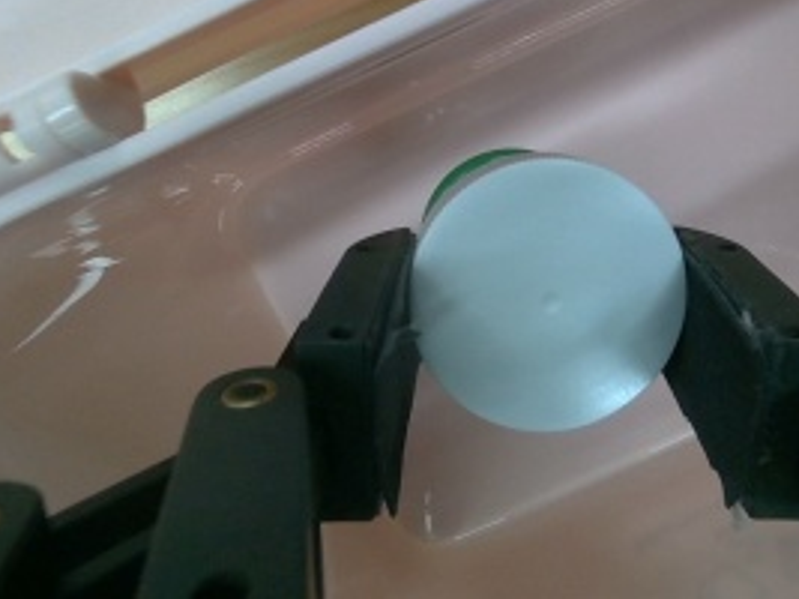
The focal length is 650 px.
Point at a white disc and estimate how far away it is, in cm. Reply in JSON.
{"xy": [546, 262], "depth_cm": 9.2}
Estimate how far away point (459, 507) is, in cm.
23.1
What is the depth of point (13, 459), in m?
0.09
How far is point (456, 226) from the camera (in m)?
0.09
